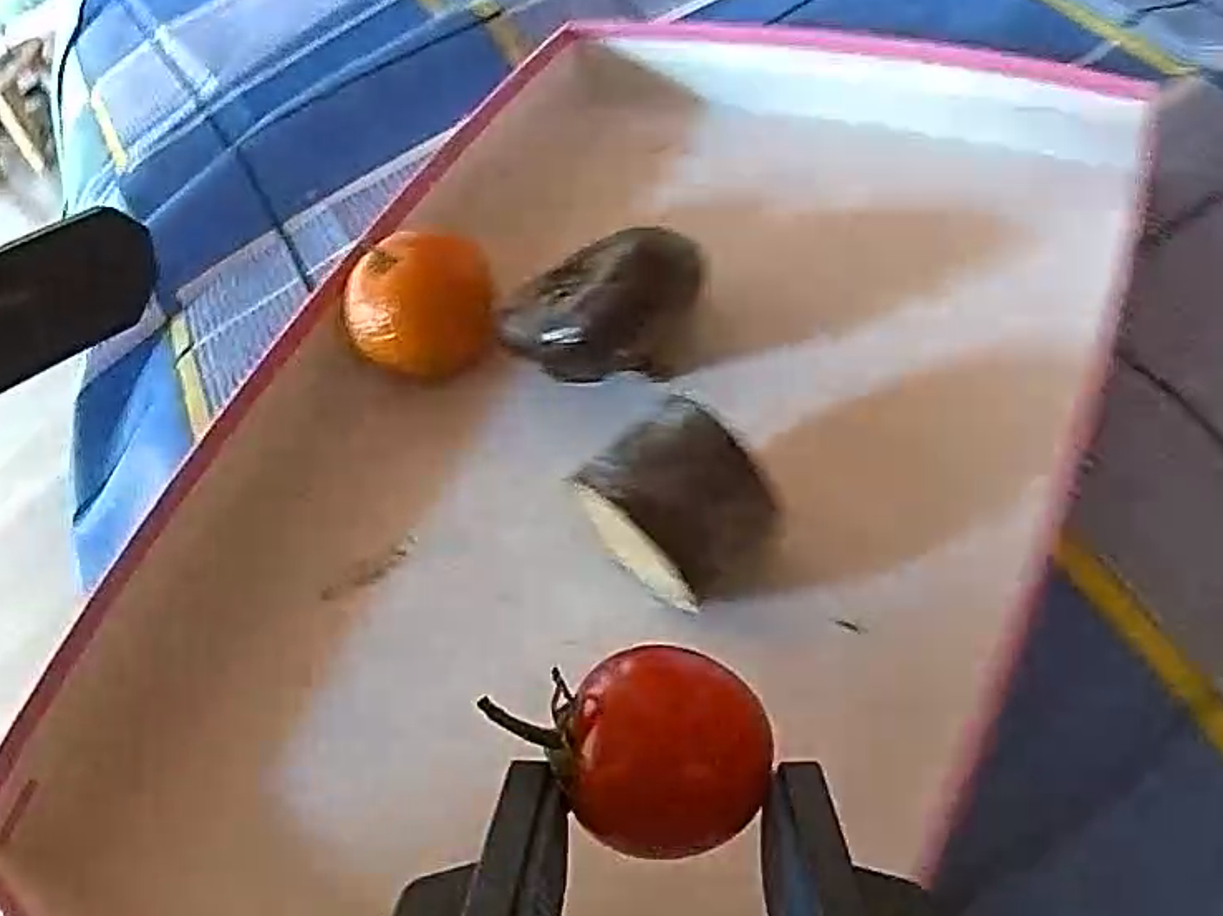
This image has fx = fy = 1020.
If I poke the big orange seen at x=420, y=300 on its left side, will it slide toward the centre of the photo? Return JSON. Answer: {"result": "yes"}
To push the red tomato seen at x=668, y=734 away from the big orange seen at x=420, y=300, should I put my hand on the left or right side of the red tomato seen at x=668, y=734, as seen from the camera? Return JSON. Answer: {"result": "left"}
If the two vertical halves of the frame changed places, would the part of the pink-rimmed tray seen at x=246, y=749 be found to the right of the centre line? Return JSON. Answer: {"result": "yes"}
